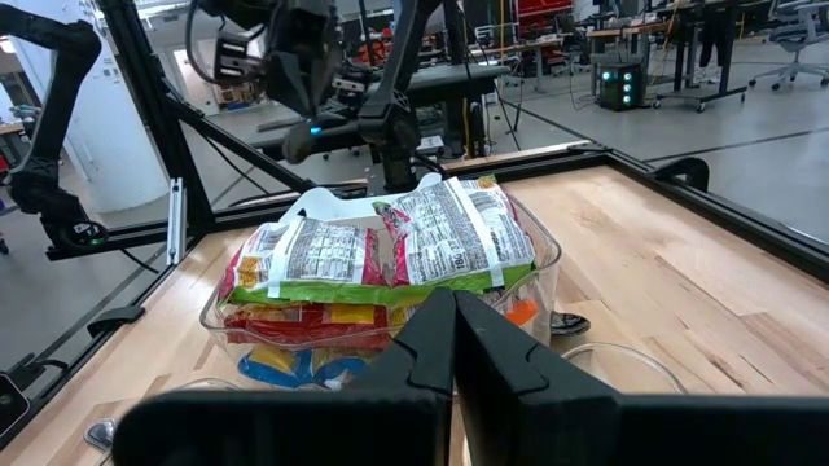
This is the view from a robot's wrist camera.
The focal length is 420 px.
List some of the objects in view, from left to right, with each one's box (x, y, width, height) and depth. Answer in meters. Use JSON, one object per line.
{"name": "standing desk", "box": [0, 164, 829, 302], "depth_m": 0.424}
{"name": "clear plastic container", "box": [199, 197, 363, 167], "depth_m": 0.289}
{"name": "snack bag", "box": [219, 219, 168, 85], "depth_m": 0.290}
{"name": "snack bag", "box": [224, 303, 187, 47], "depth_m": 0.296}
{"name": "snack bag", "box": [238, 344, 140, 46], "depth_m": 0.302}
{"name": "snack bag", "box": [374, 177, 161, 127], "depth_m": 0.301}
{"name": "gray office chair", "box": [552, 14, 39, 62], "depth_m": 4.977}
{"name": "clear glass bowl", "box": [562, 343, 125, 51], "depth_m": 0.323}
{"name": "black computer tower", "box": [598, 63, 47, 48], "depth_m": 4.573}
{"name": "standing desk", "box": [653, 0, 94, 113], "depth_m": 4.749}

